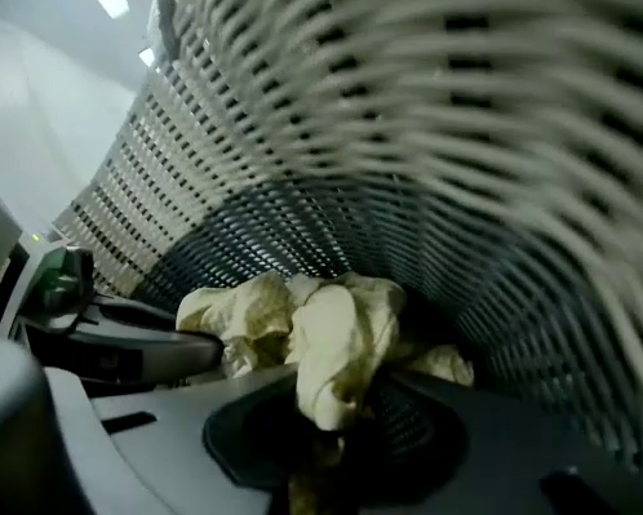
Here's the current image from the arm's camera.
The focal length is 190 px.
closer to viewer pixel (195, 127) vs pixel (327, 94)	Pixel (327, 94).
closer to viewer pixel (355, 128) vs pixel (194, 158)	Pixel (355, 128).
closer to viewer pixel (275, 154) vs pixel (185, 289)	Pixel (275, 154).
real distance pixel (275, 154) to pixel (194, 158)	8.9 cm.
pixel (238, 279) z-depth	25.7 cm.
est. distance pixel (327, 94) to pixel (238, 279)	24.2 cm.
